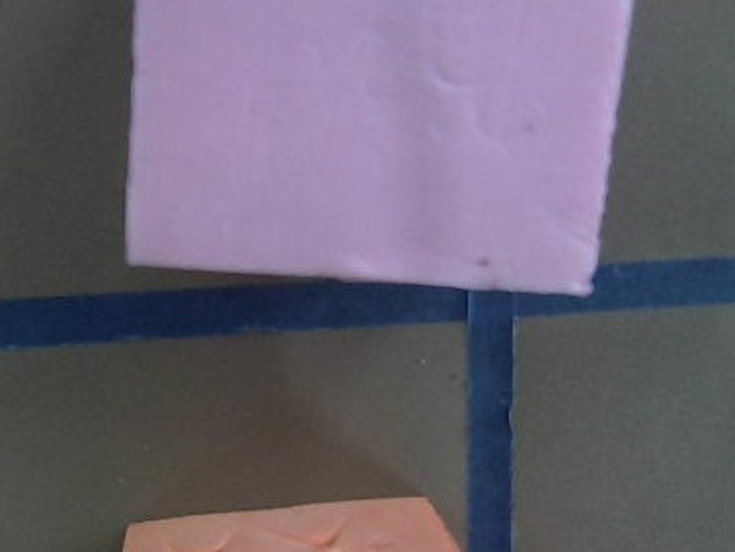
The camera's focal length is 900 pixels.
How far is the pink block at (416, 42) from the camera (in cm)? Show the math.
Physical size ~ 6.2 cm
Edges: (134, 29), (625, 53)
Size in pixels = sqrt((625 - 134)**2 + (53 - 29)**2) = 492 px
Distance = focal length * physical size / size in pixels = 900 * 6.2 / 492 = 11.3 cm
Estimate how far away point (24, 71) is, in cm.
16.6
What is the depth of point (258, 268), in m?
0.116
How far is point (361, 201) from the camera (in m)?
0.116
